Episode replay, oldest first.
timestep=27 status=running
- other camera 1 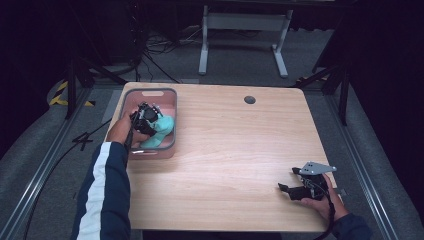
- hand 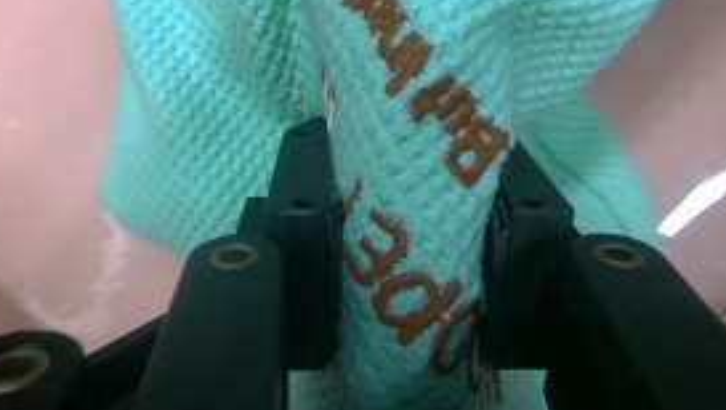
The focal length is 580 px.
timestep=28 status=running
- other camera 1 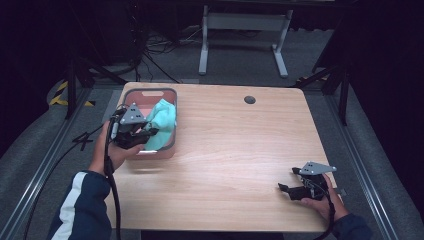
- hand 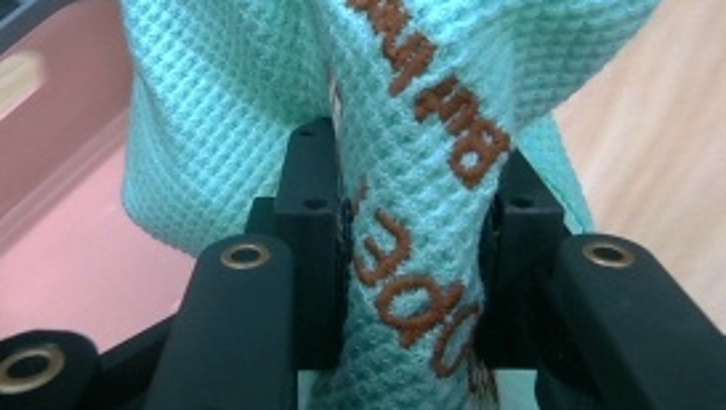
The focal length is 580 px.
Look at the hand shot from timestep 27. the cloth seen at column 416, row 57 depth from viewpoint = 0.07 meters.
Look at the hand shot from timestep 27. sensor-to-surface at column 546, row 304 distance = 0.08 meters.
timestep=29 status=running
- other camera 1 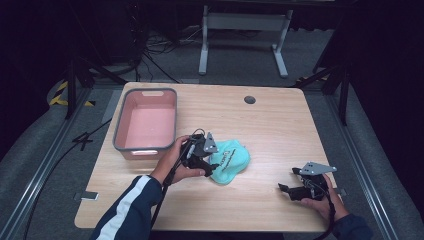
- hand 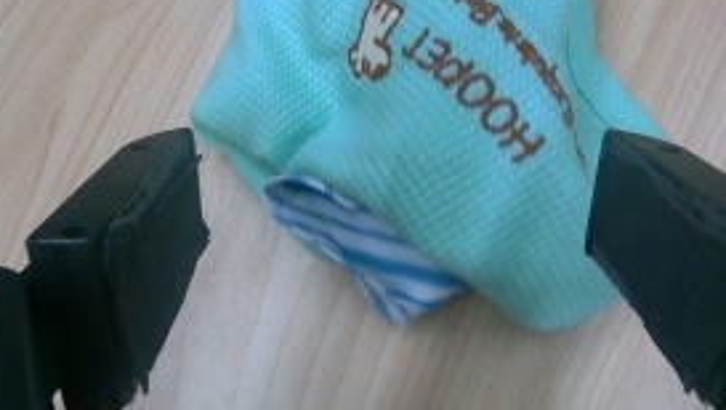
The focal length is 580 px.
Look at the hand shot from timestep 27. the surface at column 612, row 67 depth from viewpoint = 0.13 meters.
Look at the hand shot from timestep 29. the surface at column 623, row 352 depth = 0.16 meters.
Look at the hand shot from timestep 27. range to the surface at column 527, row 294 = 0.08 meters.
